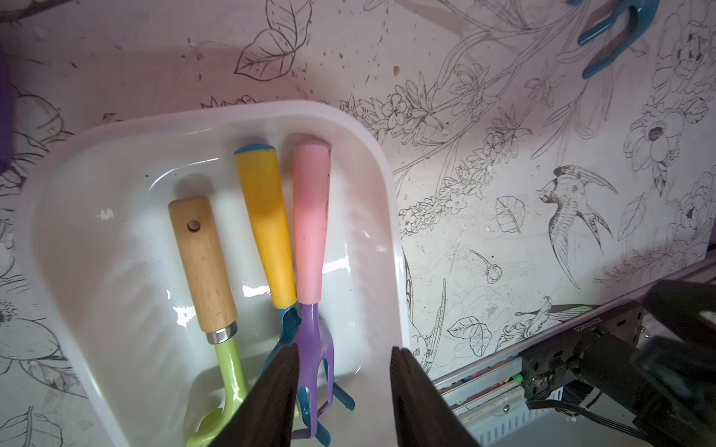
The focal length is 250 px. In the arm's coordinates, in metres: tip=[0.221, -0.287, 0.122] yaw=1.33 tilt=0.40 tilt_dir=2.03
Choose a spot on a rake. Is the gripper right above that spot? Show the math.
Rake: pixel (310, 232)
Where the gripper would land: (311, 276)
Gap right in the picture ≈ -0.001 m
Gap up in the picture ≈ 0.029 m
Picture right, in the arm's axes = (cos(yaw), sin(yaw)) = (cos(1.33), sin(1.33)) = (0.238, 0.971)
Picture up, in the arm's axes = (-sin(yaw), cos(yaw)) = (-0.971, 0.238)
Move = gap right × picture right + gap up × picture up = -0.001 × (0.238, 0.971) + 0.029 × (-0.971, 0.238) = (-0.028, 0.006) m
Target = tip + move = (0.221, -0.287) + (-0.028, 0.006) = (0.193, -0.281) m
Distance to move = √((-0.028)² + 0.006²) = 0.029 m
Lined up (within 0.02 m)? 0.029 ≥ 0.02, so no
